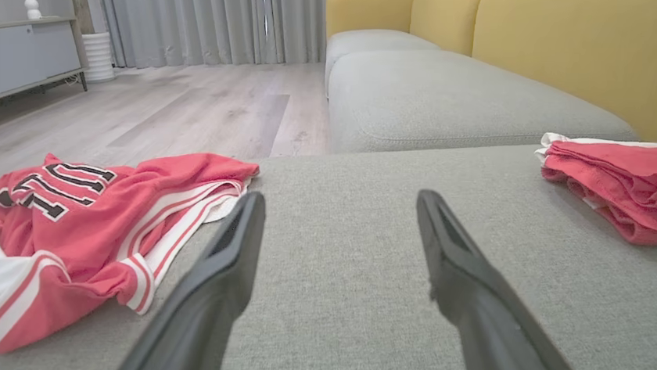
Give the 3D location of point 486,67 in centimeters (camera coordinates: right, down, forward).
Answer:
(49.0, -36.3, 115.1)

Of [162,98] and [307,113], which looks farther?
[162,98]

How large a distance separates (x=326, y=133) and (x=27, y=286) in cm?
156.4

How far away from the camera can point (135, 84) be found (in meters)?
2.885

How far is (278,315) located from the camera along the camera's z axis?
241 mm

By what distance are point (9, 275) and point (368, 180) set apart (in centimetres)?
29.8

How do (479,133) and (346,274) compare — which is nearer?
(346,274)

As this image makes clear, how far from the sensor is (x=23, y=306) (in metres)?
0.218

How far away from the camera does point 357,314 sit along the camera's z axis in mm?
240

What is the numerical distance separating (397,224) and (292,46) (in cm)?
360.3

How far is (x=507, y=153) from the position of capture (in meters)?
0.464

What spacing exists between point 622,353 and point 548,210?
145 millimetres

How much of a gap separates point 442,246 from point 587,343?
0.196 meters

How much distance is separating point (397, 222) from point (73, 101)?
277.8 cm

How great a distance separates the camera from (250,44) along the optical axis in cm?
362.3

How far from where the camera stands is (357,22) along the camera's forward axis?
273.1cm

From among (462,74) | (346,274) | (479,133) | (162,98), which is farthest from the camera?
(162,98)

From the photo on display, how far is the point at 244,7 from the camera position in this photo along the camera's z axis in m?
3.479

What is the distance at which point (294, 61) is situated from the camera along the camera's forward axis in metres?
3.683

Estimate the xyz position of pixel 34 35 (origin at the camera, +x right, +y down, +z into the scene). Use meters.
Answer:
(-1.719, -0.875, 2.190)

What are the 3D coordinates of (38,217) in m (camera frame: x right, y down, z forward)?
(-0.204, 0.023, 0.269)

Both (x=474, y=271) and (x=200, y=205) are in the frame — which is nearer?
(x=474, y=271)

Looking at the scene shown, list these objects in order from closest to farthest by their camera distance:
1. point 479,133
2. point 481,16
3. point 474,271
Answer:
point 474,271 → point 479,133 → point 481,16
